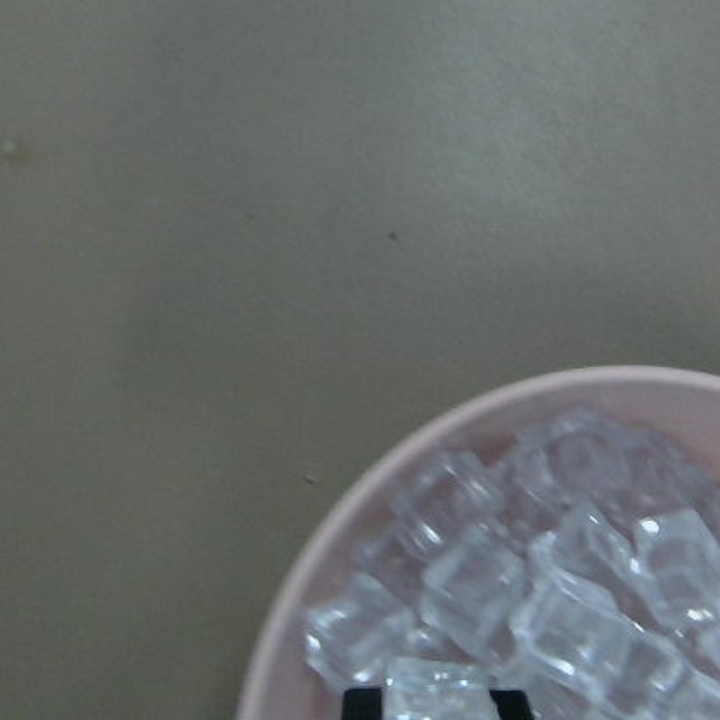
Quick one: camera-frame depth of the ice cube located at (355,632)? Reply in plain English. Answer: The ice cube located at (355,632) sits 220 millimetres from the camera.
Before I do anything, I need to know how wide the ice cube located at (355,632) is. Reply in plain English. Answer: The breadth of the ice cube located at (355,632) is about 28 millimetres.
